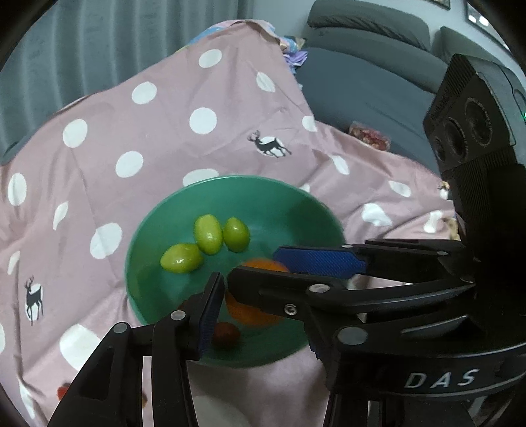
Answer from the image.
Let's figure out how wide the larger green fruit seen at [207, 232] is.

34 mm

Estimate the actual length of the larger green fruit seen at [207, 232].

50 mm

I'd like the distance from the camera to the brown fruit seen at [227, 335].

140 mm

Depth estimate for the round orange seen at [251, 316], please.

101 mm

